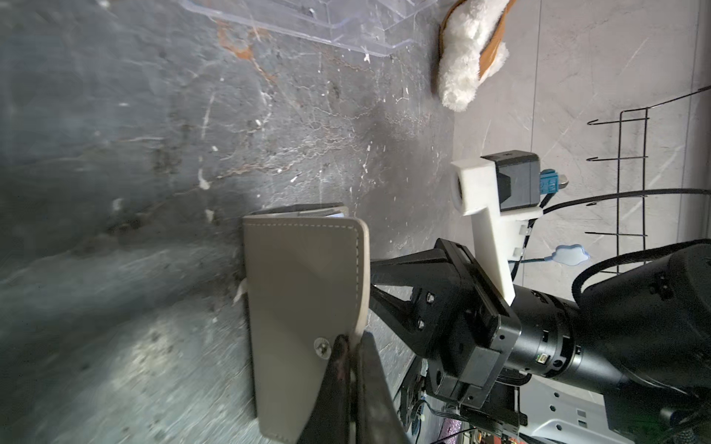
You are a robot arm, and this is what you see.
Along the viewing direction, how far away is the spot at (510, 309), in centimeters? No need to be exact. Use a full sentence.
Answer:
The camera sees the spot at (510, 309) at a depth of 14 centimeters.
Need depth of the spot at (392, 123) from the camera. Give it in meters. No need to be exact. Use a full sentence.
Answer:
The camera is separated from the spot at (392, 123) by 0.28 meters.
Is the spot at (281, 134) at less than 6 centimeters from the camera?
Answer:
No
